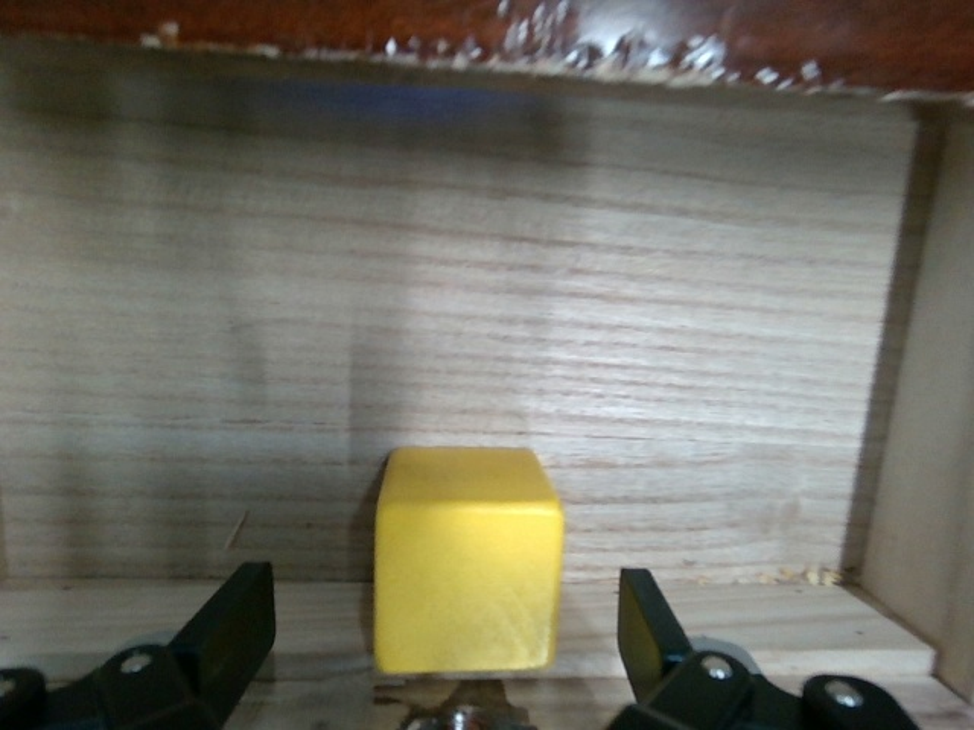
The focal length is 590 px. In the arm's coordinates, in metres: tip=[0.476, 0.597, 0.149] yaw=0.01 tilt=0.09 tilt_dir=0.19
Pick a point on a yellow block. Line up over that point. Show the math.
Yellow block: at (467, 520)
Spot straight below the gripper: (452, 581)
Gap right in the picture ≈ 0.004 m
Gap up in the picture ≈ 0.022 m
Picture right, in the arm's axes = (cos(yaw), sin(yaw)) = (cos(0.01), sin(0.01)) = (1.000, 0.010)
Picture up, in the arm's axes = (-sin(yaw), cos(yaw)) = (-0.010, 1.000)
Move = gap right · picture right + gap up · picture up = 0.004 · (1.000, 0.010) + 0.022 · (-0.010, 1.000) = (0.004, 0.022) m
New position = tip + move = (0.476, 0.597) + (0.004, 0.022) = (0.480, 0.619) m
Distance to move = √(0.004² + 0.022²) = 0.022 m
Lined up before the move (within 0.02 m)? 0.022 ≥ 0.02, so no
